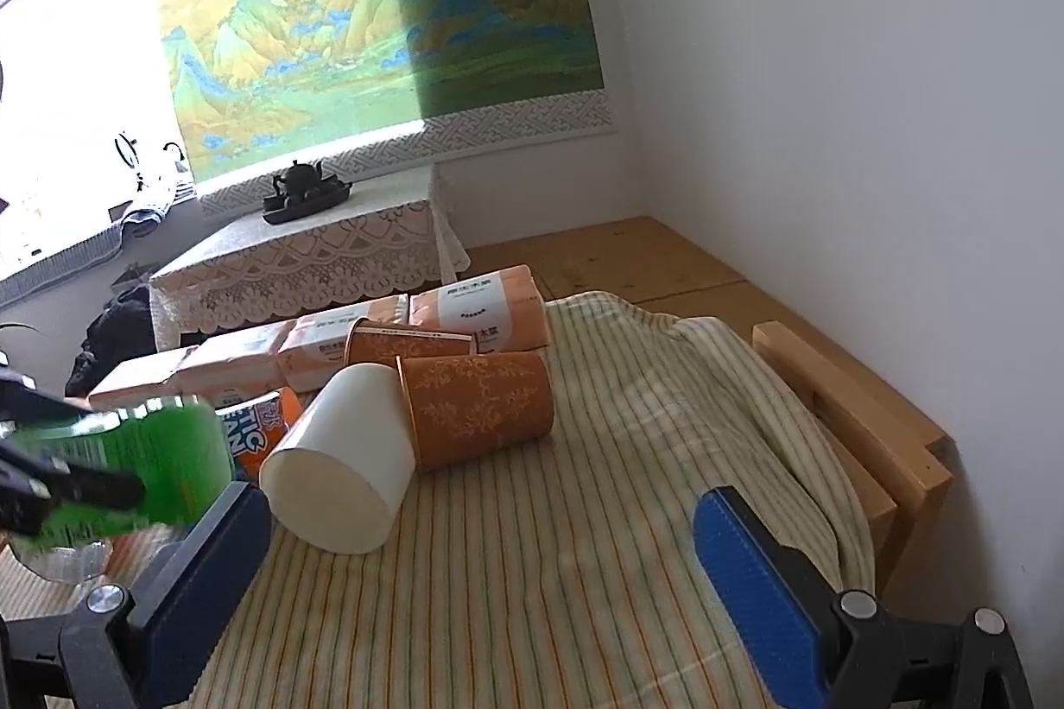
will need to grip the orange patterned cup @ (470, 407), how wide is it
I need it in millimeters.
about 57 mm
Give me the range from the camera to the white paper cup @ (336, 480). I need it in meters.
about 0.245 m
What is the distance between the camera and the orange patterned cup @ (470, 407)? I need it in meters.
about 0.297 m
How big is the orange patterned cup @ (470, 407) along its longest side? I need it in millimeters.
about 84 mm
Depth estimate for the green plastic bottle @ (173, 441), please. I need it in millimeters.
about 210 mm
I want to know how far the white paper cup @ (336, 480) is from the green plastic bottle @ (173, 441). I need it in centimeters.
about 8.1 cm
